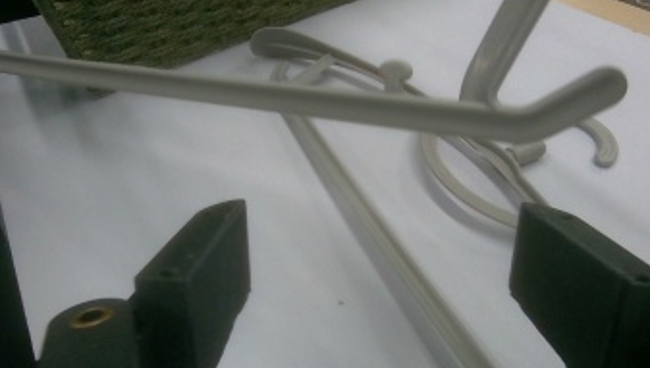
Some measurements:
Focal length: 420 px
Is the surface at (x=631, y=355) set back farther from the camera than the surface at (x=263, y=137)? Write 1 for yes and 0 for no.
0
Is the surface at (x=411, y=216) more distant from the camera than 6 inches? Write 1 for yes and 0 for no.
1
Compare the depth of the surface at (x=488, y=328) and the surface at (x=216, y=270). Which is farther? Reply in plain English.
Looking at the surface at (x=488, y=328) and the surface at (x=216, y=270), the one further back is the surface at (x=488, y=328).
Looking at this photo, what's the depth of the surface at (x=515, y=187)? Reply in plain English.
From the lens, the surface at (x=515, y=187) is about 10 inches away.
